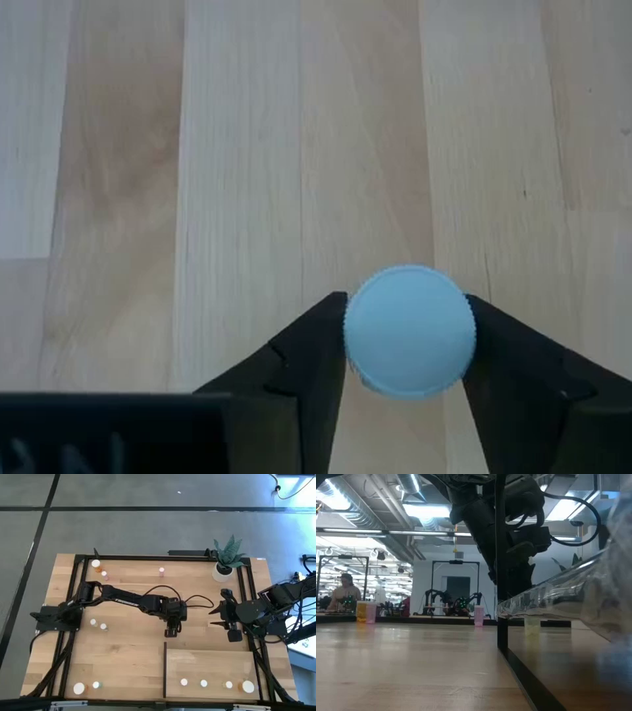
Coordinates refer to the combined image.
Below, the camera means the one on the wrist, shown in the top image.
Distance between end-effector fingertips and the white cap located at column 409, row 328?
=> 18 millimetres
